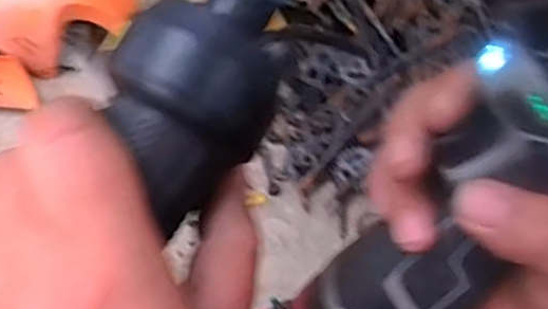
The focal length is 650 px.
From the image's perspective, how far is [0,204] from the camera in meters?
0.157

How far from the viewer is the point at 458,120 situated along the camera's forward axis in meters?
0.219

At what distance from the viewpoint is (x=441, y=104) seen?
218mm

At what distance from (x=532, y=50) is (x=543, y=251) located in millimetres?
66

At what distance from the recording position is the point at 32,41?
1502mm

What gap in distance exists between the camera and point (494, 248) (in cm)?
21.8

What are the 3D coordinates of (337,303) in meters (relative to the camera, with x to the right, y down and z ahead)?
(0.027, 0.063, 0.268)

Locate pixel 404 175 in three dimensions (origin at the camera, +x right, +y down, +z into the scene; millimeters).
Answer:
(45, 8, 226)

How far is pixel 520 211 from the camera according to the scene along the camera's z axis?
216mm

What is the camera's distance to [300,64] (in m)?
1.504

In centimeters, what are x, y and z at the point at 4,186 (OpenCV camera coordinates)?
(-6.6, 0.8, 16.0)

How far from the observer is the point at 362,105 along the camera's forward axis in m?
1.441

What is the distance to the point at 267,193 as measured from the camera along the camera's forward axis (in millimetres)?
1385
